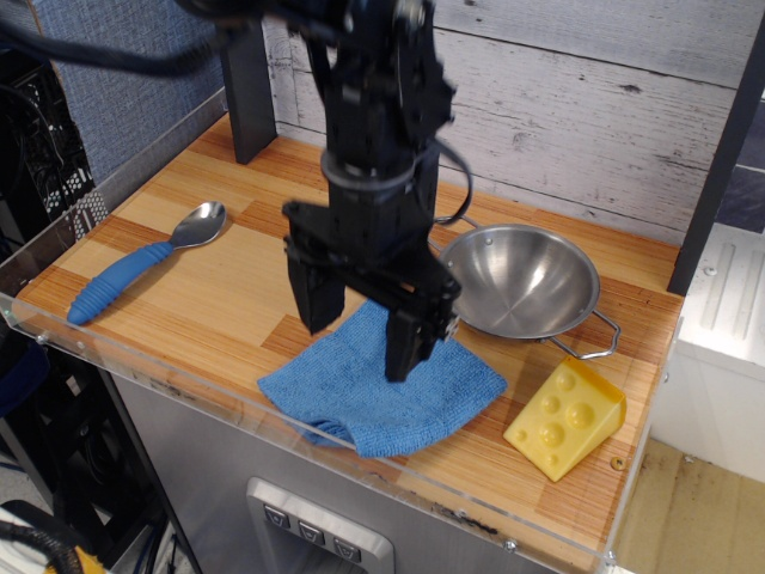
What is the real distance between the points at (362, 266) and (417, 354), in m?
0.060
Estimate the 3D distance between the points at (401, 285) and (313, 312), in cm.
5.8
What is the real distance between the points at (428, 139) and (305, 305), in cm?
11.6
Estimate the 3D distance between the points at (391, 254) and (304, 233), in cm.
5.3
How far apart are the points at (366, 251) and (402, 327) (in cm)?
3.7
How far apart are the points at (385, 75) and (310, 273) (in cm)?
11.0
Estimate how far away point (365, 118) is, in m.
0.282
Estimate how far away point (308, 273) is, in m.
0.357
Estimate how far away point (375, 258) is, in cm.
32.2
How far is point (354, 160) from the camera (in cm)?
29.7
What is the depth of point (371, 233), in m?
0.313
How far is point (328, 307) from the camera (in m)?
0.384
